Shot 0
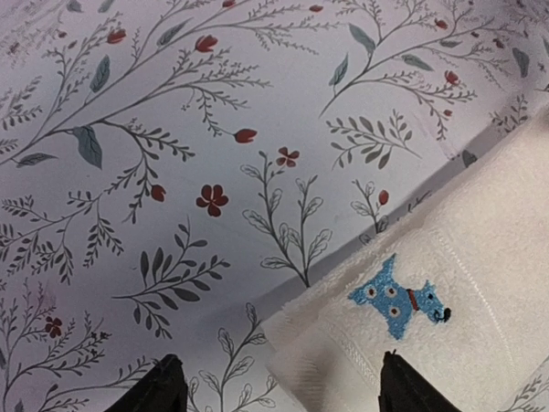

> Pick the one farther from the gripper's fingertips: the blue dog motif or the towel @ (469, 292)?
towel
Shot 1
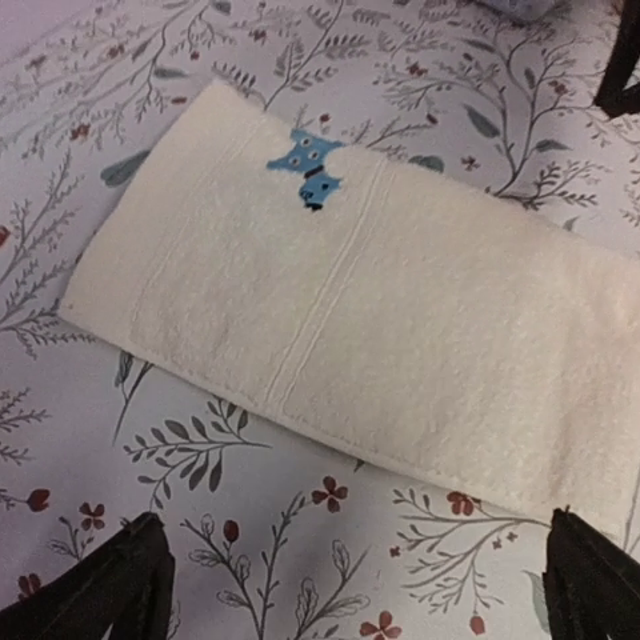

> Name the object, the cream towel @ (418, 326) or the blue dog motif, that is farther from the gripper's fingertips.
blue dog motif
